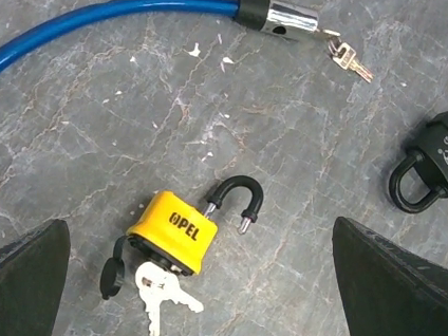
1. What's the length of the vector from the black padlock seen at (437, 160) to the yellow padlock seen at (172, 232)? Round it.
I get 22 centimeters.
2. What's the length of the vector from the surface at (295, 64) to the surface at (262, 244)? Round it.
I get 14 centimeters.
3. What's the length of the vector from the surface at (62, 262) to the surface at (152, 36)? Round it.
I get 22 centimeters.
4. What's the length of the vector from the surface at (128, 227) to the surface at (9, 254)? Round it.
I get 19 centimeters.
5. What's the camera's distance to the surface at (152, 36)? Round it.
Somewhere near 32 centimeters.
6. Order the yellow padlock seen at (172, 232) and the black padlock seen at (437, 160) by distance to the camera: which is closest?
The yellow padlock is nearer.
